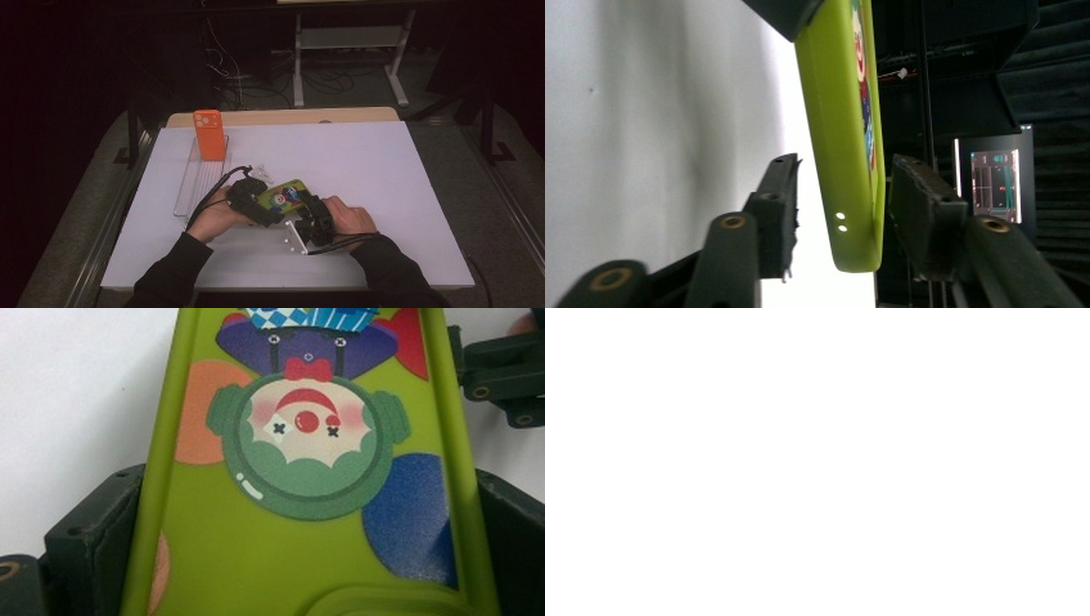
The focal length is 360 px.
Prompt: How far back from the lens is the case at <305, 535>?
a. 11.2 cm
b. 27.7 cm
c. 17.6 cm
d. 7.1 cm
Response: d.

Prompt: What's the depth to the spot at pixel <155, 507>?
a. 7.3 cm
b. 11.1 cm
c. 17.0 cm
Response: a.

Prompt: Range to the spot at pixel <460, 454>?
a. 3.6 cm
b. 7.6 cm
Response: b.

Prompt: I want to know how far the spot at pixel <460, 484> is from the camera.
a. 7.4 cm
b. 11.5 cm
c. 4.8 cm
d. 17.8 cm
Response: a.

Prompt: Quick sanity check: the spot at pixel <173, 429> more than 6 cm out from the camera?
a. No
b. Yes
Response: b.

